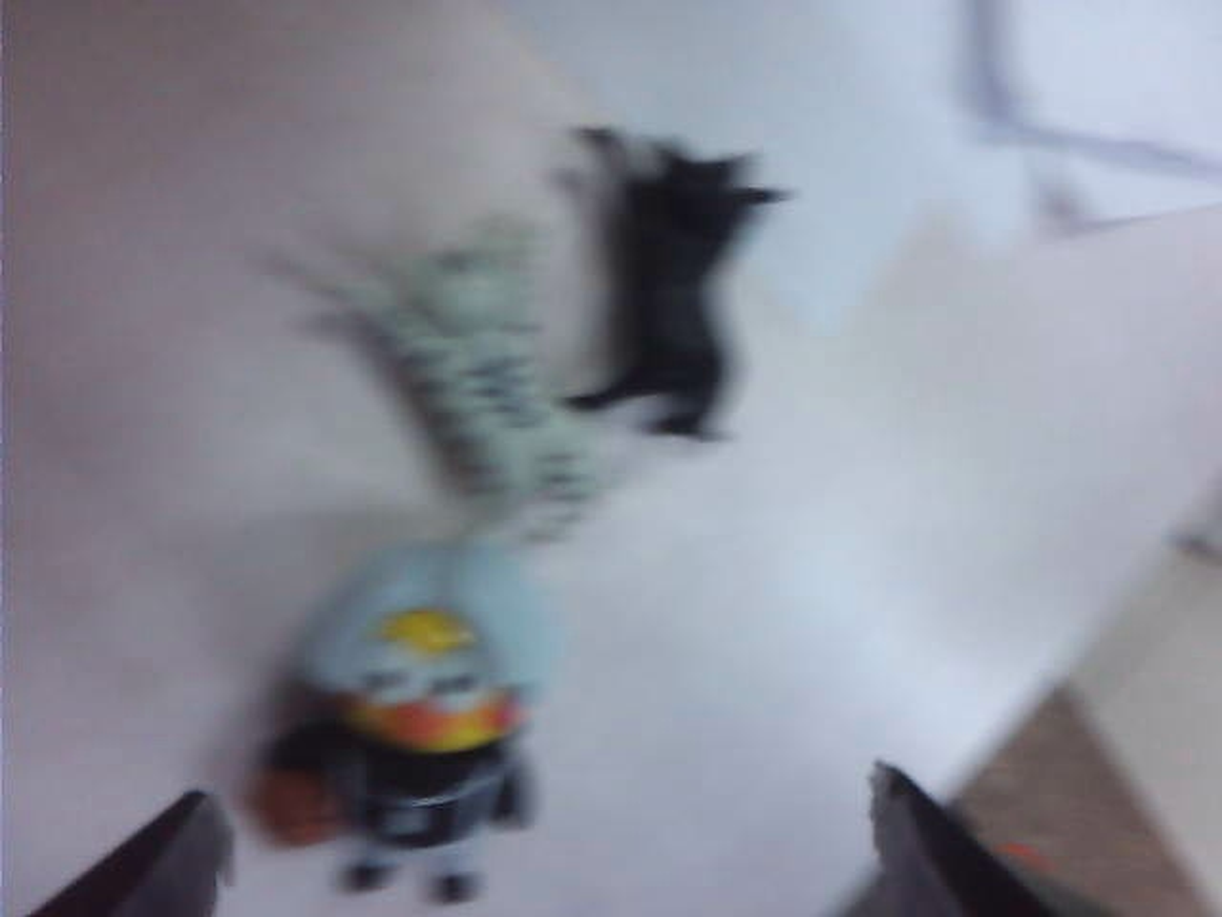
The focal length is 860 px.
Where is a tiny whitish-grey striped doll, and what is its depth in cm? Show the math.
Location: (451, 316)
Opposite edges: (430, 254), (558, 532)
Span in pixels = sqrt((558 - 430)**2 + (532 - 254)**2) = 306 px
Real span ~ 5.7 cm
Depth = focal length * real span / span in pixels = 860 * 5.7 / 306 = 16.0 cm
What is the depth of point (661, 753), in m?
0.179
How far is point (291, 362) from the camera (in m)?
0.151
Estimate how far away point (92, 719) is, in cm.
14.5
